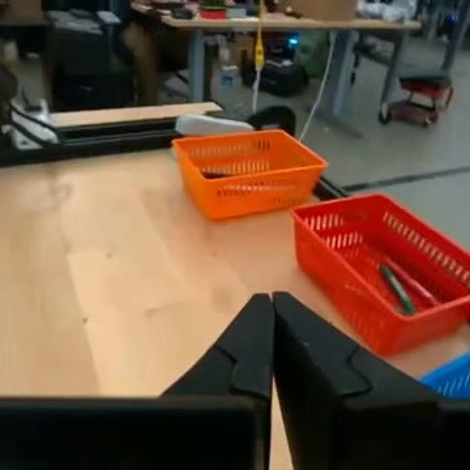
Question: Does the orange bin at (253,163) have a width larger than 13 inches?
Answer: no

